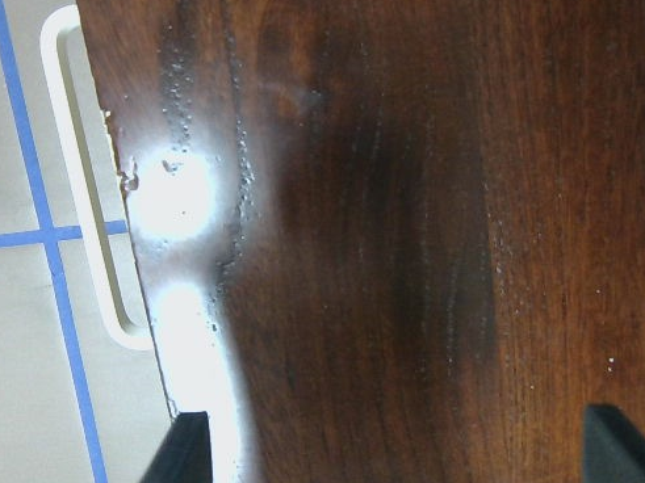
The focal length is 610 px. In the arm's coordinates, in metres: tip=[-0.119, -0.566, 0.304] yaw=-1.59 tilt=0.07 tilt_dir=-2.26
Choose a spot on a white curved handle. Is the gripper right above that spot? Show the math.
White curved handle: pixel (109, 311)
Going straight down, the gripper lands at: (362, 302)
Offset right in the picture: about -0.124 m
Offset up in the picture: about -0.018 m
Picture right, in the arm's axes = (cos(yaw), sin(yaw)) = (cos(-1.59), sin(-1.59)) = (-0.019, -1.000)
Picture up, in the arm's axes = (-sin(yaw), cos(yaw)) = (1.000, -0.019)
Move = offset right * picture right + offset up * picture up = -0.124 * (-0.019, -1.000) + (-0.018) * (1.000, -0.019) = (-0.016, 0.124) m
Goal = tip + move = (-0.119, -0.566) + (-0.016, 0.124) = (-0.135, -0.442) m
Distance to move = sqrt((-0.016)^2 + 0.124^2) = 0.125 m
Lined up (within 0.02 m)? 0.125 >= 0.02, so no
